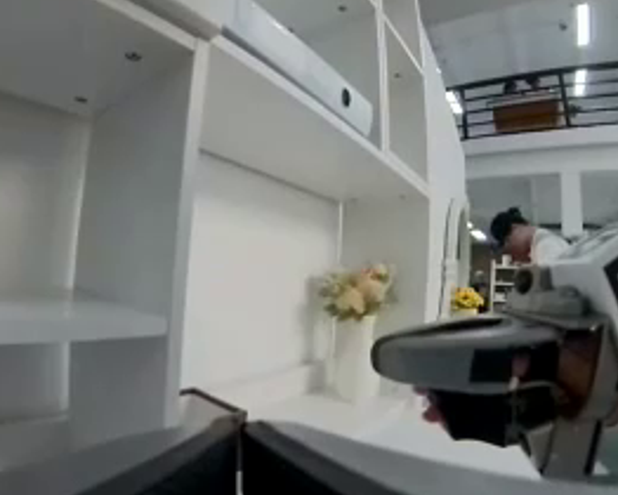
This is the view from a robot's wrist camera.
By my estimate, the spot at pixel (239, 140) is 53.7 centimetres from the camera.
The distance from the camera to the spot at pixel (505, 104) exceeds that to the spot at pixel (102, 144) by 395.1 centimetres.
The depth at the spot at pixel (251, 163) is 65.8 centimetres.
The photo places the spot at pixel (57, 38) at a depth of 22.7 centimetres.
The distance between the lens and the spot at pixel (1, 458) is 29.8 centimetres.
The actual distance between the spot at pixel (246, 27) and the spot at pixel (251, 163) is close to 35.0 centimetres.
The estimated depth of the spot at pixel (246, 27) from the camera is 31.7 centimetres.
